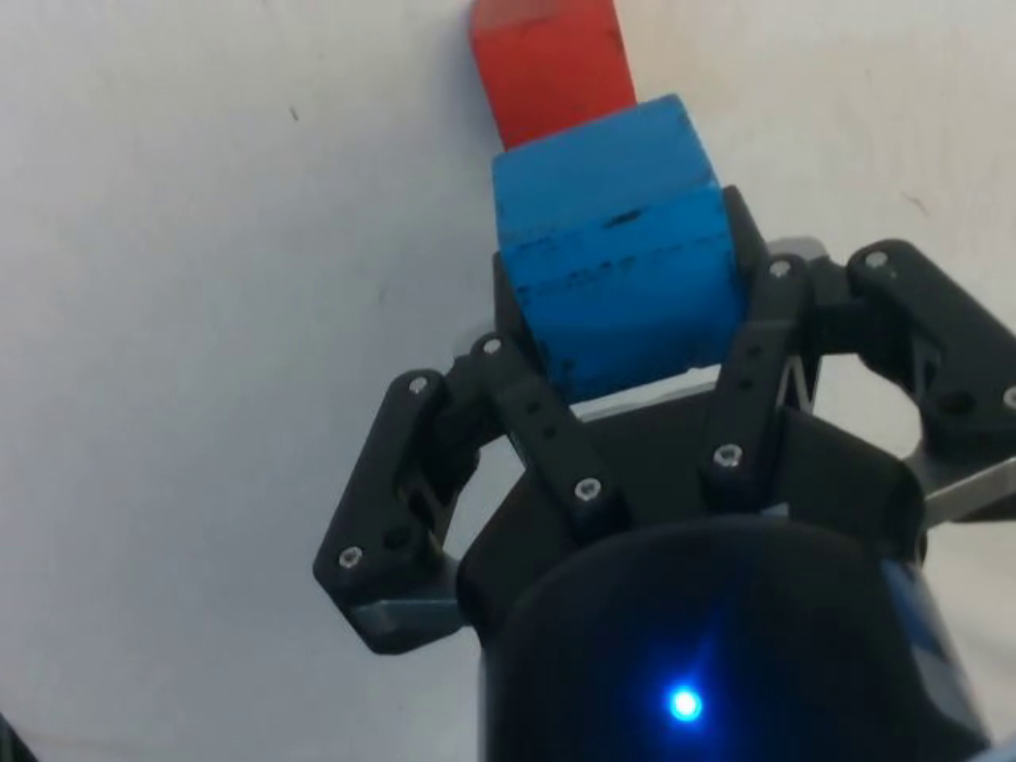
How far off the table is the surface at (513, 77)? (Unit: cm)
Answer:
About 5.3 cm
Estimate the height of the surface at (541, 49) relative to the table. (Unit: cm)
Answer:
About 5.3 cm
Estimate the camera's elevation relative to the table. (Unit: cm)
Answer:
About 37.5 cm
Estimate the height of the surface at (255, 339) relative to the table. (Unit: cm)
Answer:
About 0.0 cm
